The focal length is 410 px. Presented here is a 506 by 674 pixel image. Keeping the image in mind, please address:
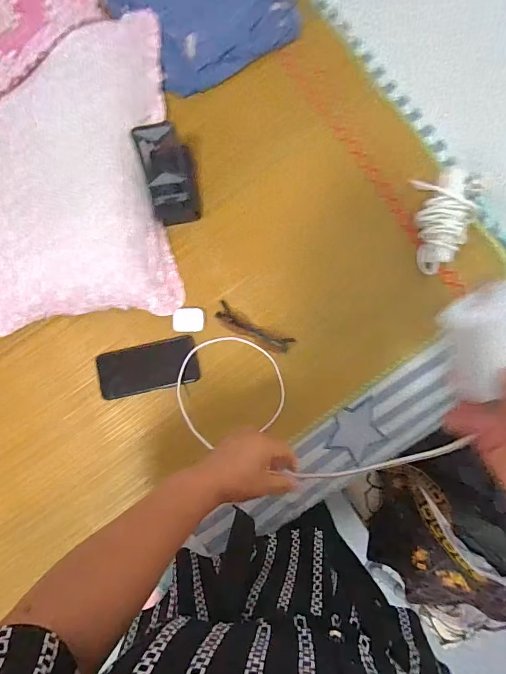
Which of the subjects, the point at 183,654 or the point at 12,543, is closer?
the point at 183,654

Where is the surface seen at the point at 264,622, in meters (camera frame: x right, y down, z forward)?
(0.009, 0.243, 0.337)

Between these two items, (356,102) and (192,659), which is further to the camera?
(356,102)

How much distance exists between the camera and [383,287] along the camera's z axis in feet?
2.381

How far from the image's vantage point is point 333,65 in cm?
73.2

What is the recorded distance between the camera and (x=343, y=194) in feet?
2.351

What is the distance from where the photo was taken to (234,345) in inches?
26.55

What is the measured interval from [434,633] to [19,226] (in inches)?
41.39

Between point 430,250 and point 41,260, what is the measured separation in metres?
0.606

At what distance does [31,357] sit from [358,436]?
551 millimetres

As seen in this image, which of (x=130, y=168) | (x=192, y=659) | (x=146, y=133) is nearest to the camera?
(x=192, y=659)

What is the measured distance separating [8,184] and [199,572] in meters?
0.651

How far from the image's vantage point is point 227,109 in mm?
732

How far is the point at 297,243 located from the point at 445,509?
54.8 centimetres

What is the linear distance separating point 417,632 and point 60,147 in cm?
81.2

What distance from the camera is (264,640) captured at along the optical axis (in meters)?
0.287

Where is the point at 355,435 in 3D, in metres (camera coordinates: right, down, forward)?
(0.163, 0.158, 0.651)

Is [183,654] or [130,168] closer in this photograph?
[183,654]

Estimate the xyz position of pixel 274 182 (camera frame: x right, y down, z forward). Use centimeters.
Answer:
(3.7, -26.4, 72.0)

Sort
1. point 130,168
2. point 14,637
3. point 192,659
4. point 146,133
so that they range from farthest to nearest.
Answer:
point 130,168
point 146,133
point 14,637
point 192,659

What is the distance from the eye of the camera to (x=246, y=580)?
0.429 m

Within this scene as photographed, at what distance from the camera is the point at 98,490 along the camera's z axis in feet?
2.076

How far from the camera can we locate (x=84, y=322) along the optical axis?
686 millimetres
